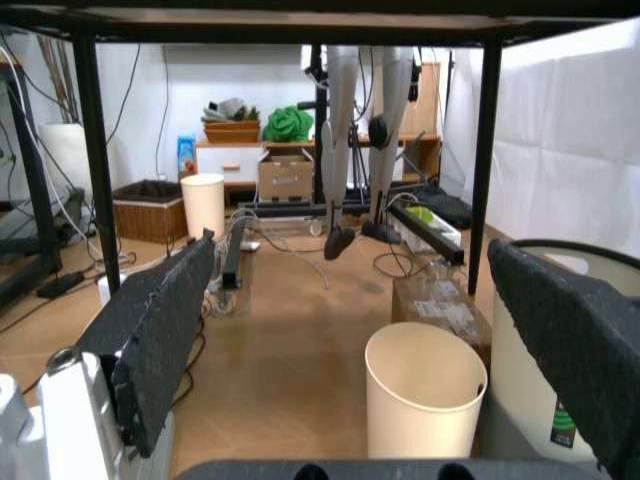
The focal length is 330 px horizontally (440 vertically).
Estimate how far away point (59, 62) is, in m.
2.072
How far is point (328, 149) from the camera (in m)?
1.167
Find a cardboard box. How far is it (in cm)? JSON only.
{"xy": [285, 175], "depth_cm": 211.5}
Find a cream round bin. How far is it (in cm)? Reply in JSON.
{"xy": [425, 375], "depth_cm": 71.9}
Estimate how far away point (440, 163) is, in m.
2.455
